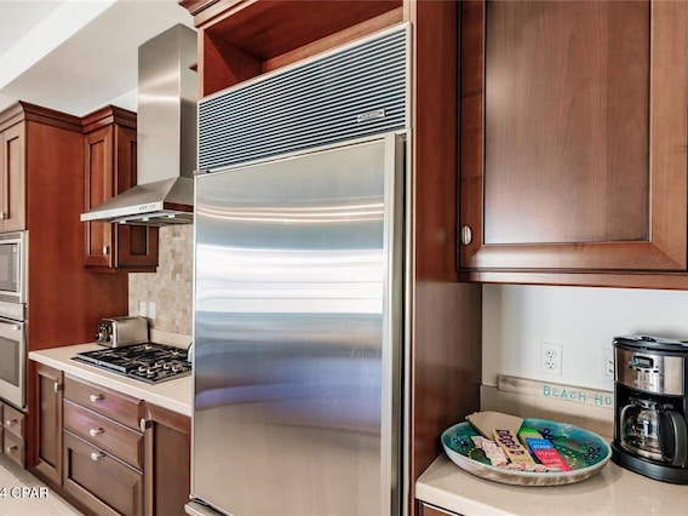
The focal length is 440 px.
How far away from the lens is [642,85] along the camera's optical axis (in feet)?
3.22

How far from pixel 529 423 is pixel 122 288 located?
9.39ft

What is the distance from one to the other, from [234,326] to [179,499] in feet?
2.82

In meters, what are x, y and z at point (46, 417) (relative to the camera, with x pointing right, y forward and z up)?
(-1.74, 2.60, -0.93)

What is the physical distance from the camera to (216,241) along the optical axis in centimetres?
139

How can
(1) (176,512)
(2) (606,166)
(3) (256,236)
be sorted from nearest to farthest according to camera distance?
1. (2) (606,166)
2. (3) (256,236)
3. (1) (176,512)

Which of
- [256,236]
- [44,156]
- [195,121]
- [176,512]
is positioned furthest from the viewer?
[44,156]

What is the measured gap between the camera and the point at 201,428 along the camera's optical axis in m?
1.45

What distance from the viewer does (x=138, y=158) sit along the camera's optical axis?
243 cm

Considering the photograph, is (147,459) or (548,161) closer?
(548,161)

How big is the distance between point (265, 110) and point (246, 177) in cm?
21

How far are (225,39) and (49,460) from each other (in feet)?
8.43

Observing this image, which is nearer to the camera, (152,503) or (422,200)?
(422,200)

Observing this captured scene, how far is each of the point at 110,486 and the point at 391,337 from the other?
1829 mm

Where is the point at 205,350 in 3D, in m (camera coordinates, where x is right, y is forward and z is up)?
(-0.45, 1.43, -0.30)

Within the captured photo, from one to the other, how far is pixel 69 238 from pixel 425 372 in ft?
8.89

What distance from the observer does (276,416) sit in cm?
123

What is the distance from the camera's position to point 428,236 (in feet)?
3.57

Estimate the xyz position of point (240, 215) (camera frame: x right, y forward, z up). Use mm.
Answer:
(-310, 1322, 129)

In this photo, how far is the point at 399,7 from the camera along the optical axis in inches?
53.0

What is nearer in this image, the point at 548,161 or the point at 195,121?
the point at 548,161

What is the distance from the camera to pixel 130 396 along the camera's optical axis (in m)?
1.95

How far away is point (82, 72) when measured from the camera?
2.92 metres
